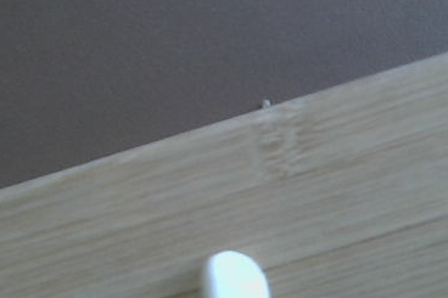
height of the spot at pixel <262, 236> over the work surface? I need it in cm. 1.7 cm
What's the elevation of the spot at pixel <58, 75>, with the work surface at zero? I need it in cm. 0.0 cm
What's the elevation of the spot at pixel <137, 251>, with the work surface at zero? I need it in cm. 1.7 cm
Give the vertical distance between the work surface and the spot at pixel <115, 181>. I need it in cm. 1.6 cm
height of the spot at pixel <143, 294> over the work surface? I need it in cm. 1.7 cm
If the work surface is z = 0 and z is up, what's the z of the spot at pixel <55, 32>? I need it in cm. 0.0 cm
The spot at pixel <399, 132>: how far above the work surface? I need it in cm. 1.7 cm
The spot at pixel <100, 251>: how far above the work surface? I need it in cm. 1.7 cm
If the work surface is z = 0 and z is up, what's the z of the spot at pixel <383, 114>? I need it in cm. 1.6 cm
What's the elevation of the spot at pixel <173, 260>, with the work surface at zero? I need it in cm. 1.7 cm
